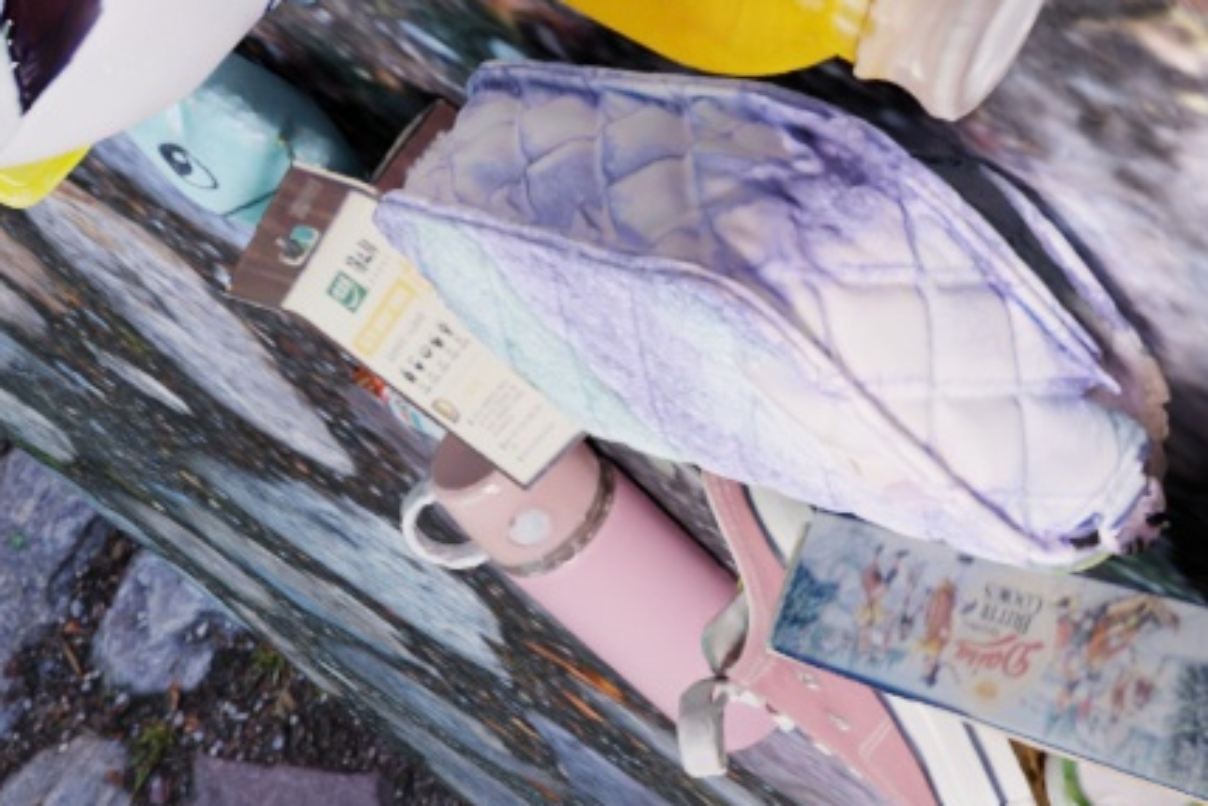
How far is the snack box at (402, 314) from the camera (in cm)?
83.5
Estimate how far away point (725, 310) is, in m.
0.611
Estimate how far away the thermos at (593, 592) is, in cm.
111.1
